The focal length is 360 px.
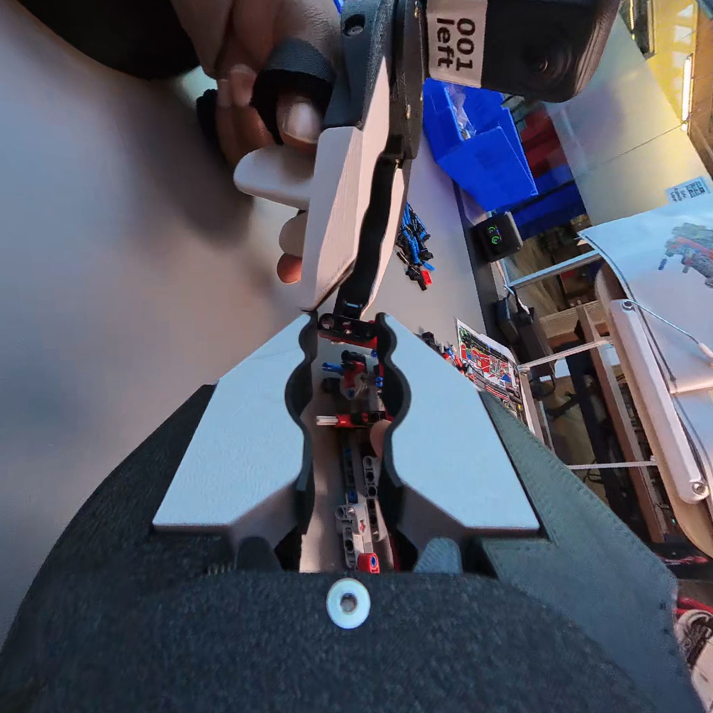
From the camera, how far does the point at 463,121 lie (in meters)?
0.686

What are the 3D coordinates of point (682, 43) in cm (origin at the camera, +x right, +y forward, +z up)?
(333.9, 372.0, 322.9)

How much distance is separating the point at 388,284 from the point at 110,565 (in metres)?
0.301

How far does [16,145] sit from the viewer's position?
0.130 m

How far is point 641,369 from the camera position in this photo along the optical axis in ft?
1.275

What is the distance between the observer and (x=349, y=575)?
0.053 meters

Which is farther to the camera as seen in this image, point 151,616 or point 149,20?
point 149,20

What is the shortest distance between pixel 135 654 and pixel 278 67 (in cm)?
17.2

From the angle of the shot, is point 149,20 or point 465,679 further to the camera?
point 149,20

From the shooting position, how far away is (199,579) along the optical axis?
5.6 centimetres

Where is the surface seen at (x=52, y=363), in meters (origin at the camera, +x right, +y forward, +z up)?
(-0.104, 0.121, -0.002)

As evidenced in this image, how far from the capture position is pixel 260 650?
0.150 ft

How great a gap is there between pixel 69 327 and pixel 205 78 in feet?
0.603

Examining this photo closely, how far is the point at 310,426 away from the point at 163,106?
0.189m

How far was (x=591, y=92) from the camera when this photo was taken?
395.9 centimetres

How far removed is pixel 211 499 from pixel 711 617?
0.588m

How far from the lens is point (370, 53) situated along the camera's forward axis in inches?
4.89

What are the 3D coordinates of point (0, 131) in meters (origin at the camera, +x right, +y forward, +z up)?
(-0.129, 0.127, 0.082)

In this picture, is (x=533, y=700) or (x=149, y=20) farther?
(x=149, y=20)

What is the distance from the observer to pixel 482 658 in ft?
0.150

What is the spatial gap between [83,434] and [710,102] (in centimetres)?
552.2
